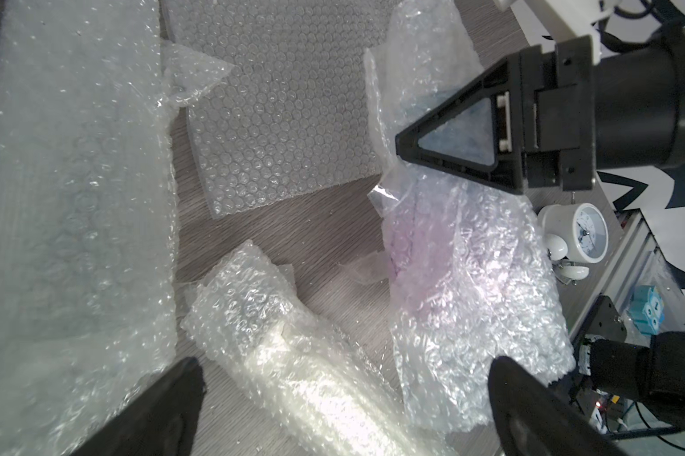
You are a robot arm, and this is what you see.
How far off are the gripper fingertips from the white alarm clock located at (574, 223) (cm)?
Answer:
approximately 41.3 centimeters
